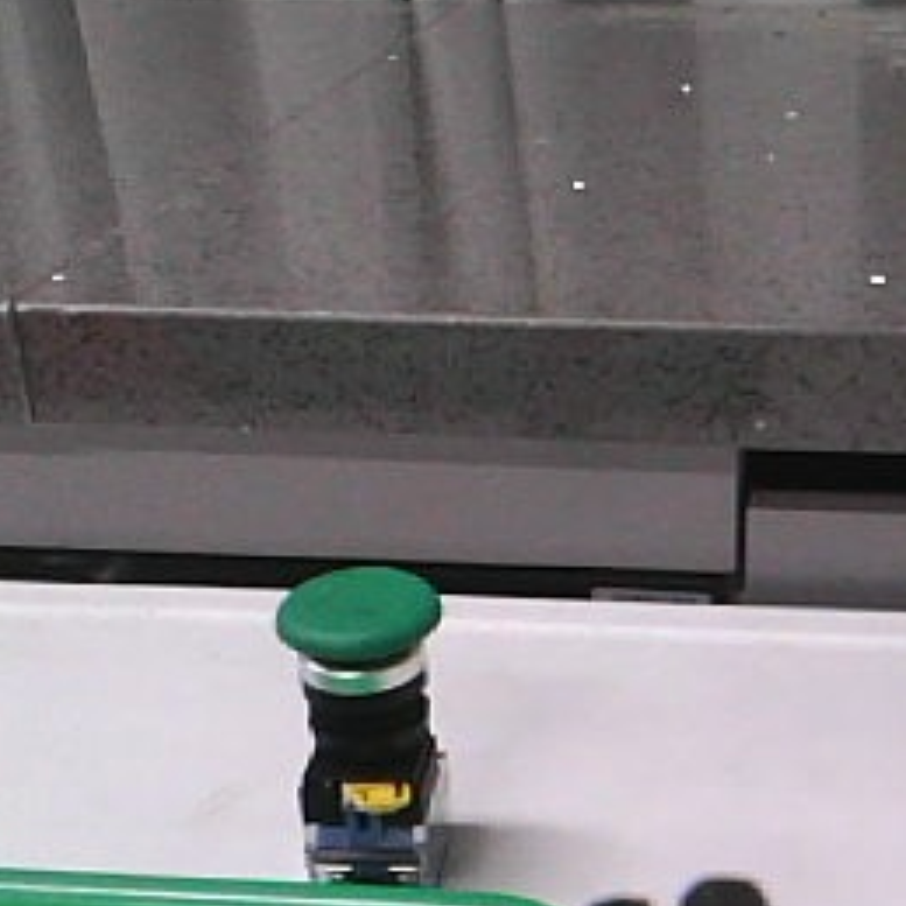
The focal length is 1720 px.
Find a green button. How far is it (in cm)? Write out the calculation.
Position in the image: (355, 617)
Endpoints: (278, 615), (439, 615)
Apparent span = 439 - 278 = 161 px
Real span ≈ 3.6 cm
Depth = focal length × real span / apparent span = 1720 × 3.6 / 161 = 38.5 cm
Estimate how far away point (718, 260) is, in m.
0.568
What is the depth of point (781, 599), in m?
0.565
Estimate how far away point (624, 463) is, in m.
0.546
